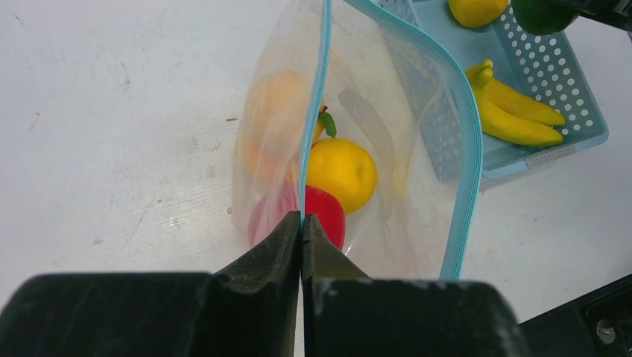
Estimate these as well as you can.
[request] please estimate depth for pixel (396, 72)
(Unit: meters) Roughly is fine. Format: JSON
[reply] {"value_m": 0.45}
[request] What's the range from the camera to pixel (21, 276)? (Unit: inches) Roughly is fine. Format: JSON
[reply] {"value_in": 12}
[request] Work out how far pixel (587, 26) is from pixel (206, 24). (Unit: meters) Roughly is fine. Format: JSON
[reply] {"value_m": 0.63}
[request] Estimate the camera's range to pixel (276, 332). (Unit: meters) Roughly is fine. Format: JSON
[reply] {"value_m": 0.07}
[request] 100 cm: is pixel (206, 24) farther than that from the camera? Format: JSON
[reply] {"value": false}
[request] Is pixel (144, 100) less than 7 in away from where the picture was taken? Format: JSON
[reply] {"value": false}
